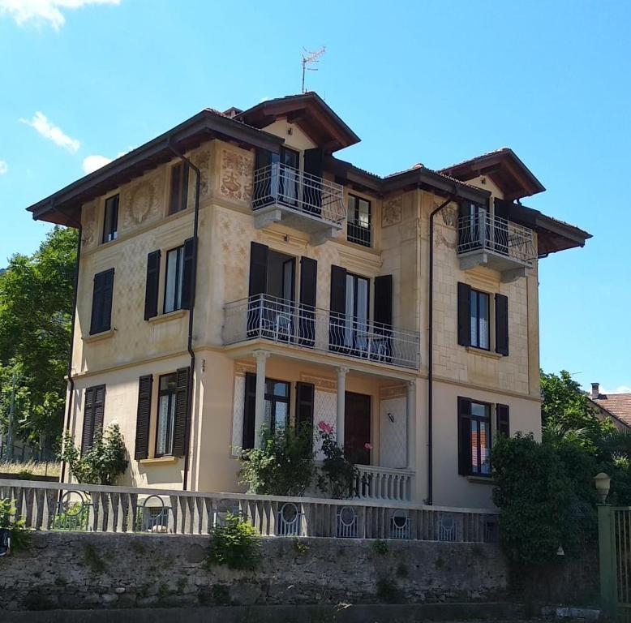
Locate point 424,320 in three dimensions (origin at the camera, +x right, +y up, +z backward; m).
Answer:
(2.89, -0.25, -25.58)

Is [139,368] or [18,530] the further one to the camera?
[139,368]

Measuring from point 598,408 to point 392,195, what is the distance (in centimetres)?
3897

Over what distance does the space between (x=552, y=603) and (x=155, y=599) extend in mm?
10244

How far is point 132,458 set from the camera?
2339cm

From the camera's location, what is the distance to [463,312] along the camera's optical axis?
26562 millimetres

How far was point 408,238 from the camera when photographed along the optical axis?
2620cm

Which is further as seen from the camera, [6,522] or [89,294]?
[89,294]

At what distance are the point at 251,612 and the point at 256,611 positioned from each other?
0.13 metres

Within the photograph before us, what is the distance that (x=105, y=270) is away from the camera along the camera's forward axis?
26141 mm

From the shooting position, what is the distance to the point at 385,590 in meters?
18.8

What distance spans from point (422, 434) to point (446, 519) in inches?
145

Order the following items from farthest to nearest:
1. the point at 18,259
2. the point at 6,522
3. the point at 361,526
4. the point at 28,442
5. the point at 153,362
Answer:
1. the point at 28,442
2. the point at 18,259
3. the point at 153,362
4. the point at 361,526
5. the point at 6,522

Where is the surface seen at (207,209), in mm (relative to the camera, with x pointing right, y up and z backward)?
(-2558, 2405, -22828)

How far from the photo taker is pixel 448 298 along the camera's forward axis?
26.3 meters

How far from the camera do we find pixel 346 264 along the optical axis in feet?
84.7

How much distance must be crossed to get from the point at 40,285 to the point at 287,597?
23122 mm

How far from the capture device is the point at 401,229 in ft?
86.8

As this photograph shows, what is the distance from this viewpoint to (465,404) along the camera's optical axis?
26.1 meters

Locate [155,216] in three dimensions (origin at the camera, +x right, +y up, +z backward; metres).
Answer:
(-4.10, 2.44, -24.72)

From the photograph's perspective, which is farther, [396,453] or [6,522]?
[396,453]

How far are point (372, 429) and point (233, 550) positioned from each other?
32.2 feet

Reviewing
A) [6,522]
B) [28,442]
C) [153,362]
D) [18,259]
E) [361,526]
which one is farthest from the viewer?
[28,442]
